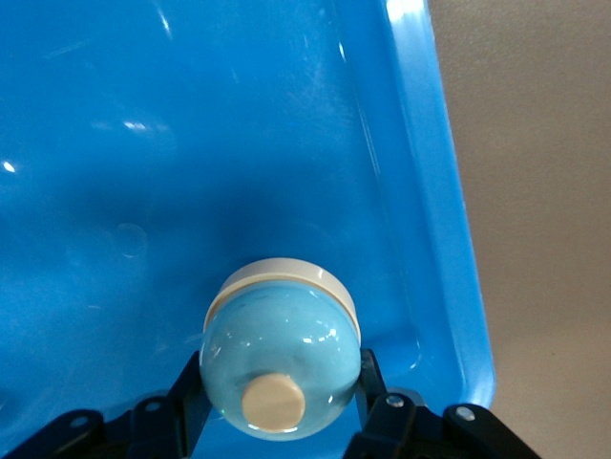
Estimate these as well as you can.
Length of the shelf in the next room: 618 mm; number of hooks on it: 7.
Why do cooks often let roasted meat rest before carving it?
Resting helps the meat hold on to its juices when it is cut.

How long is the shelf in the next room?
618 mm

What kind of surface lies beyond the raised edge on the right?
It is a plain, brownish-grey surface.

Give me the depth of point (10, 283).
17.3 cm

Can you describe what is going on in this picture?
A black two-fingered gripper is around a rounded, light blue object with a cream rim and a cream circle on it. Beneath it is a shiny blue plastic surface with a raised edge, and a plain brownish-grey area shows on the right.

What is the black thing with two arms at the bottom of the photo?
A robot gripper

